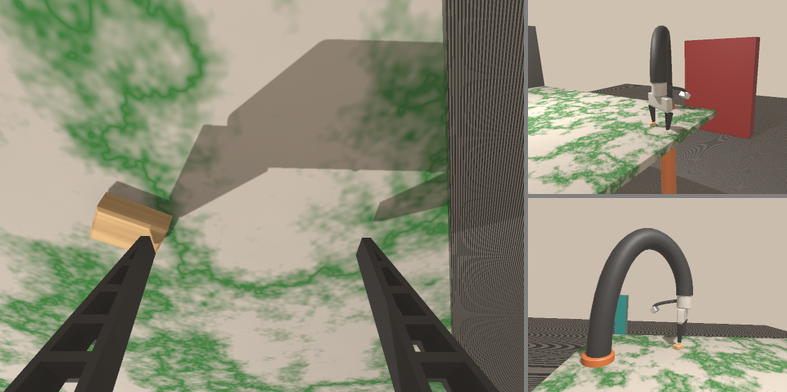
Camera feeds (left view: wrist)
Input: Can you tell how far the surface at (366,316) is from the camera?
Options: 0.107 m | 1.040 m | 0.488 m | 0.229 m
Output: 0.229 m
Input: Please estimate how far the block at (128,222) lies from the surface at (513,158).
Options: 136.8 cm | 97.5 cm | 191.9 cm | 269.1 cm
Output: 136.8 cm
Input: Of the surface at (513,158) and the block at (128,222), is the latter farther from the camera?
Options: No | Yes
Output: No
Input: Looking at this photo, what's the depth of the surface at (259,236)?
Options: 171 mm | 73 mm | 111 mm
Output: 171 mm
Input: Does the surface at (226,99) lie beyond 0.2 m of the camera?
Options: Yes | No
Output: No
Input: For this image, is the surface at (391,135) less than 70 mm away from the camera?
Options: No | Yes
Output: No
